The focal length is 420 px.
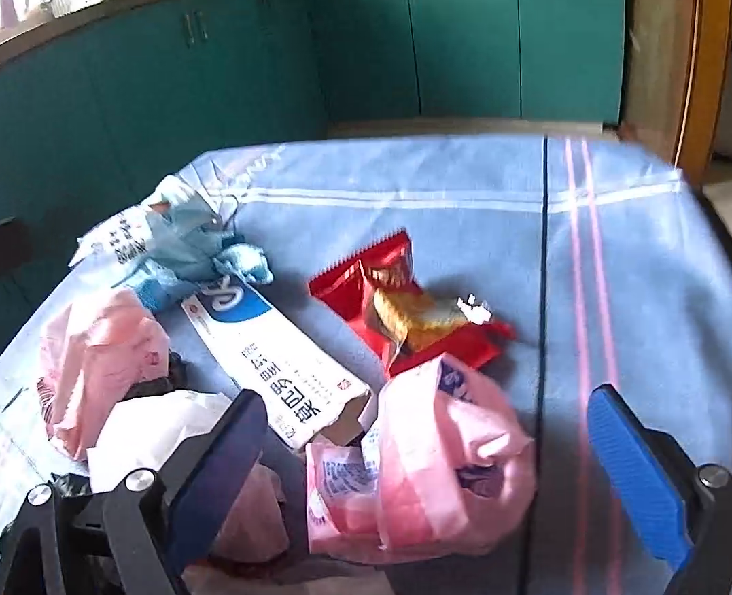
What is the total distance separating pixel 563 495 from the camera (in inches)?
5.44

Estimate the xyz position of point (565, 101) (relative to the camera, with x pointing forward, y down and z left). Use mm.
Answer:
(1430, -803, -790)

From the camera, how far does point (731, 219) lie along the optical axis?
939 millimetres

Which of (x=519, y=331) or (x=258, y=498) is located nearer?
(x=258, y=498)

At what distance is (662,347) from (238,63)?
134.8 cm

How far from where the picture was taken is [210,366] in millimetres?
226

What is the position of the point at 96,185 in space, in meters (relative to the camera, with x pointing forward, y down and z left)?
(0.751, -0.228, 0.597)

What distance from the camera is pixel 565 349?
0.620 feet

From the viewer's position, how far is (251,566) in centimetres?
11.3

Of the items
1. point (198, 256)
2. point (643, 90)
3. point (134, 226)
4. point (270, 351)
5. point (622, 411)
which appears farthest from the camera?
point (643, 90)

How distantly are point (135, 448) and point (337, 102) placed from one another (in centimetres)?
184.2

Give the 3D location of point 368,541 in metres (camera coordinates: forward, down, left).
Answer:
(0.111, 0.074, 0.002)

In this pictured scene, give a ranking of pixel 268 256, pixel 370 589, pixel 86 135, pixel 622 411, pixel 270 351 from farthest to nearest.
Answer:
pixel 86 135 → pixel 268 256 → pixel 270 351 → pixel 370 589 → pixel 622 411

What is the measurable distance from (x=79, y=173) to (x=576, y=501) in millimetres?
947

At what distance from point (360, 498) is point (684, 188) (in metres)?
0.278

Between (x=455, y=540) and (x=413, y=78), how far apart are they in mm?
1758

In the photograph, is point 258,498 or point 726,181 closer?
point 258,498

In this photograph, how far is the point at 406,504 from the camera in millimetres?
105

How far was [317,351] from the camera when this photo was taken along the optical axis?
0.185m

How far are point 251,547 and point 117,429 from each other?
0.201 ft

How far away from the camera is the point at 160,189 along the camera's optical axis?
0.296m

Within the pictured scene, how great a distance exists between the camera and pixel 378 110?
1.702 meters

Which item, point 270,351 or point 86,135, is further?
point 86,135
